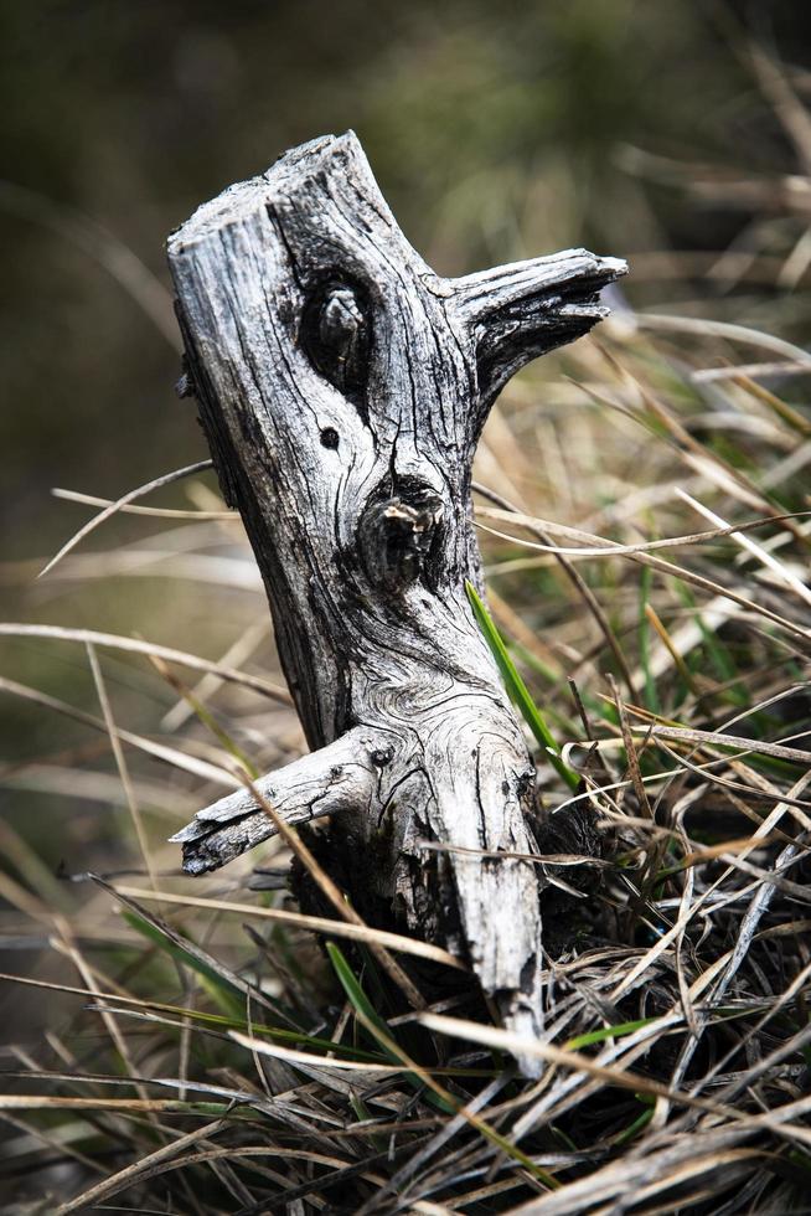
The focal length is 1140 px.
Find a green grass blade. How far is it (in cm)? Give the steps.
Position in the image: (520, 689)
Endpoints: (465, 585), (572, 788)
Apparent size = sqrt((572 - 465)^2 + (788 - 585)^2) = 229 px
True size: about 5.3 cm
Distance from the camera = focal length * true size / apparent size = 1140 * 5.3 / 229 = 26.4 cm
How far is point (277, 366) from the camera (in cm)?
23.6
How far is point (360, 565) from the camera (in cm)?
24.0
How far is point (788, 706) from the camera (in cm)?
32.8
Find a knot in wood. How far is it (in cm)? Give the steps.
Position in the image: (401, 536)
Endpoints: (381, 590), (419, 482)
Apparent size = sqrt((419 - 381)^2 + (590 - 482)^2) = 114 px
True size: about 2.4 cm
Distance from the camera = focal length * true size / apparent size = 1140 * 2.4 / 114 = 24.0 cm
